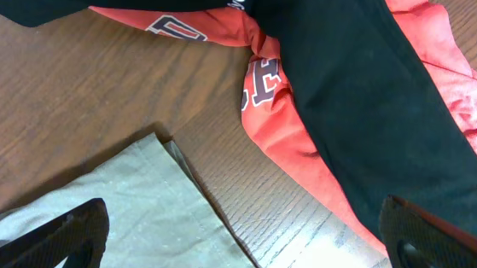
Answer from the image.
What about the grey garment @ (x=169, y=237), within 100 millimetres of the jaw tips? no
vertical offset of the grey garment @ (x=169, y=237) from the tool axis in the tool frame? down by 130 millimetres
